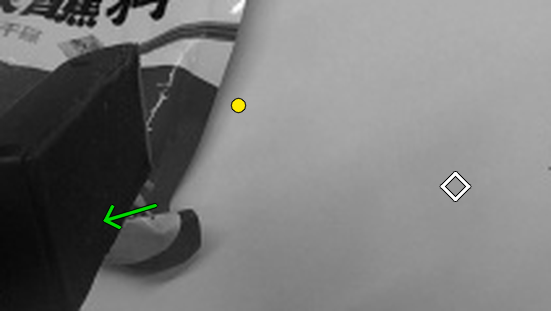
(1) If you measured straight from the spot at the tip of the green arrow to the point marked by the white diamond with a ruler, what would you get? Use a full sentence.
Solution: distance from the spot at the tip of the green arrow to the point marked by the white diamond is roughly 10.3 centimeters
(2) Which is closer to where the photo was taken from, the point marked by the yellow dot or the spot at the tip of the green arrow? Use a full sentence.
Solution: Measured from the camera, the closer of the point marked by the yellow dot and the spot at the tip of the green arrow is the spot at the tip of the green arrow.
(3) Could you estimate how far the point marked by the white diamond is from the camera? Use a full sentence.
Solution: From the viewpoint of this photo, the point marked by the white diamond is 16.0 centimeters away.
